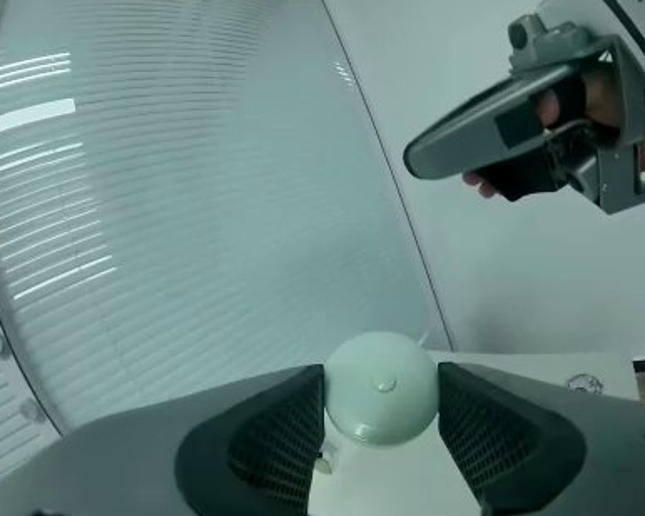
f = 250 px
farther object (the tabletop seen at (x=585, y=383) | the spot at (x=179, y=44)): The spot at (x=179, y=44)
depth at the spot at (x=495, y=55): 0.53 metres
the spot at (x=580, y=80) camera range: 0.06 metres
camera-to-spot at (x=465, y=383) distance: 0.07 metres
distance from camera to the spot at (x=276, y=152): 0.65 metres
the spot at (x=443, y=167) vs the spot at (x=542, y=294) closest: The spot at (x=443, y=167)
